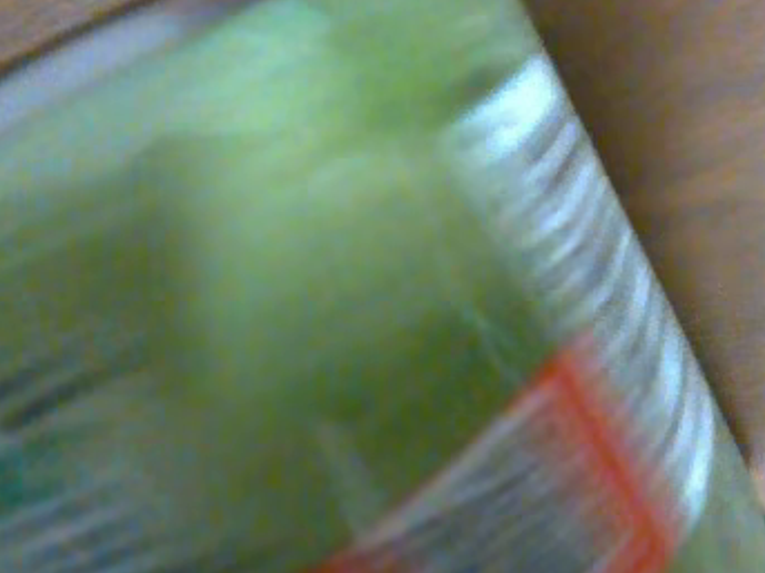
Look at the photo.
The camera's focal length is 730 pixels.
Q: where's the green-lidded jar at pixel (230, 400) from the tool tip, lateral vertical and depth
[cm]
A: Left by 2.8cm, up by 1.6cm, forward by 0.8cm.
